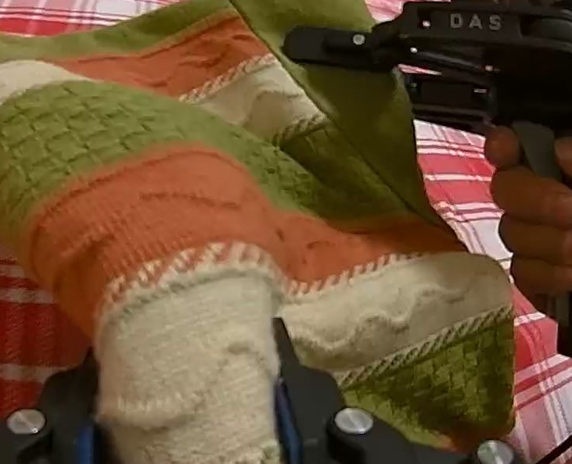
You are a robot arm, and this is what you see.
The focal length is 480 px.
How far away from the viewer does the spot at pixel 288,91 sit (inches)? approx. 8.4in
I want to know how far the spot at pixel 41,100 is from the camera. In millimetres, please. approx. 131mm
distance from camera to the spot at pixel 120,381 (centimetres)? approx. 8.6cm
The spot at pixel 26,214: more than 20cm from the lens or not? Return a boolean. false
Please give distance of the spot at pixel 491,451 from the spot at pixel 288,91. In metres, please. approx. 0.175m
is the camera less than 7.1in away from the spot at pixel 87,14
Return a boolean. false
